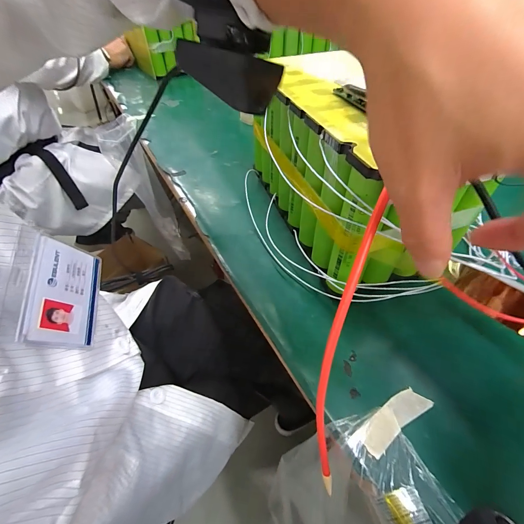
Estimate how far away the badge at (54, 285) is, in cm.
25.4
